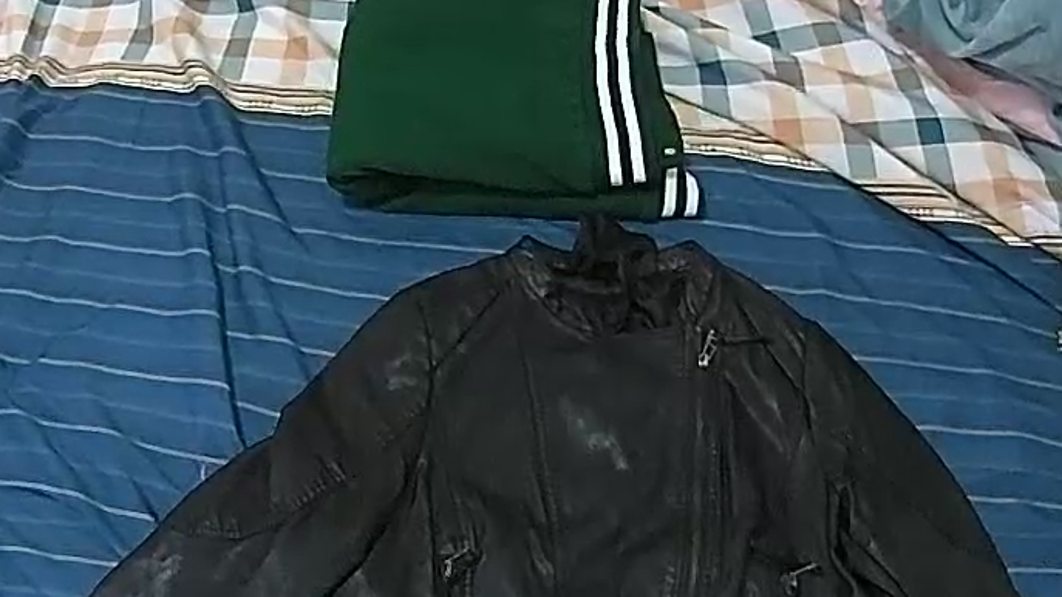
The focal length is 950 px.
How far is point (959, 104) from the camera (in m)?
0.779
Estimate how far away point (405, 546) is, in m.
0.642
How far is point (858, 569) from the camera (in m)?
0.607
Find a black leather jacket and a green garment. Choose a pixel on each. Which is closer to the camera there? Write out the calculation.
Black leather jacket: pixel (594, 500), depth ≈ 64.9 cm
Green garment: pixel (507, 95), depth ≈ 76.6 cm
Compare the depths: 64.9 < 76.6
Answer: black leather jacket
